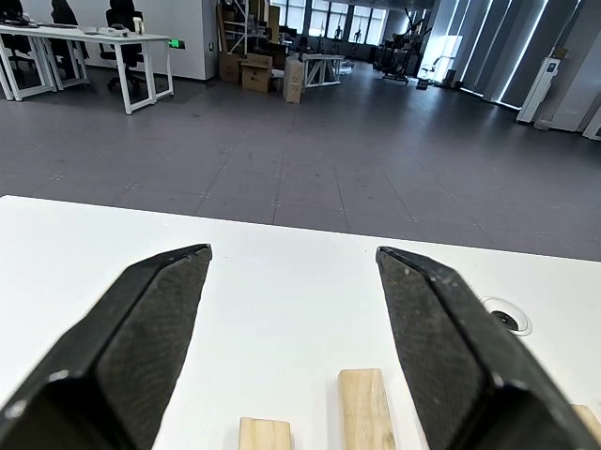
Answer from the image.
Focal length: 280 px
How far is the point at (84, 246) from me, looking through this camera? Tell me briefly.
The camera sees the point at (84, 246) at a depth of 13.8 inches.
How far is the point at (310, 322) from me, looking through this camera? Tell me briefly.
The camera sees the point at (310, 322) at a depth of 11.9 inches.
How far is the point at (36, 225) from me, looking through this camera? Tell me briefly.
The camera sees the point at (36, 225) at a depth of 14.4 inches.
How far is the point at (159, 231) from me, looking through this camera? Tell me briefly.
The camera sees the point at (159, 231) at a depth of 15.4 inches.
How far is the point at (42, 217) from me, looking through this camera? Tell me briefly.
The camera sees the point at (42, 217) at a depth of 15.0 inches.
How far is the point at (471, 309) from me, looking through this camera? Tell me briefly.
The camera sees the point at (471, 309) at a depth of 2.4 inches.
